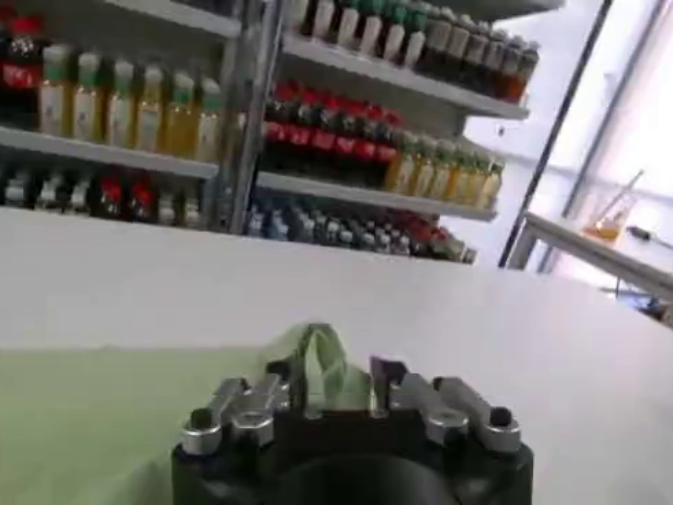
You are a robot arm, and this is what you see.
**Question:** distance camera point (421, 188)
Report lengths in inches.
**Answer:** 59 in

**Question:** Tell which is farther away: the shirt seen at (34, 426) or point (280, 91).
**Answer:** point (280, 91)

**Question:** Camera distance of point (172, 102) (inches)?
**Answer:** 45 in

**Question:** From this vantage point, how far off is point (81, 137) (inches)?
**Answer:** 42 in

